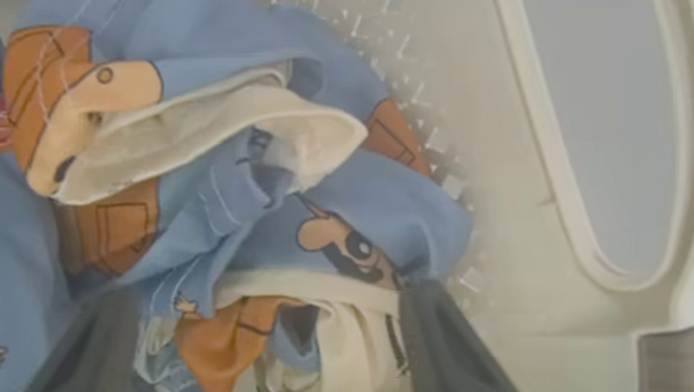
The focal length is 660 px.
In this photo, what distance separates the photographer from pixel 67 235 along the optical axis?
16.9 cm

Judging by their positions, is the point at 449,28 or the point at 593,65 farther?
the point at 593,65

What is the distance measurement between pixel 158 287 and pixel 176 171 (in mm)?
34

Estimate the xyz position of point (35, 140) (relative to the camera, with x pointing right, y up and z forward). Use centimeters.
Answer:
(-7.2, 1.3, 14.9)

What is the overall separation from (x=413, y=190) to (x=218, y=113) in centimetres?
5.4

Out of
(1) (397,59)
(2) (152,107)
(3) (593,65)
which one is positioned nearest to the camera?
(2) (152,107)

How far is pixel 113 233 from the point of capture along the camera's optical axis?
0.167 m

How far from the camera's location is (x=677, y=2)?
128 mm

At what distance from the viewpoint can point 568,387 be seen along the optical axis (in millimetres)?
161

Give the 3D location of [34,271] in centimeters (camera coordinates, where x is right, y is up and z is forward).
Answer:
(-7.6, -1.8, 15.3)

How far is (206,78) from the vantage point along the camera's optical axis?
5.94 inches

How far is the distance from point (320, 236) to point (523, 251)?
0.165 ft

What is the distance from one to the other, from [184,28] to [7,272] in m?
0.072

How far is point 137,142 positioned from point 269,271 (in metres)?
0.045

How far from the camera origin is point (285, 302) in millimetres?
169

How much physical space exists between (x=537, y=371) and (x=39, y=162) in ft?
0.432

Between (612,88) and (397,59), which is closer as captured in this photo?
(397,59)

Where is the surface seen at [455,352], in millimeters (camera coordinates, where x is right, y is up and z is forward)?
(14, -21, 89)

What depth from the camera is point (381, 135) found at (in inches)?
7.24

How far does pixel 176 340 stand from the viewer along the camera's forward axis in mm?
180

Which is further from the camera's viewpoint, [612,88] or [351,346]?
[612,88]

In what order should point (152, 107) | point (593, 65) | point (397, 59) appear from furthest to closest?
point (593, 65) → point (397, 59) → point (152, 107)

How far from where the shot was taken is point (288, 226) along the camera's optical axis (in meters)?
0.168
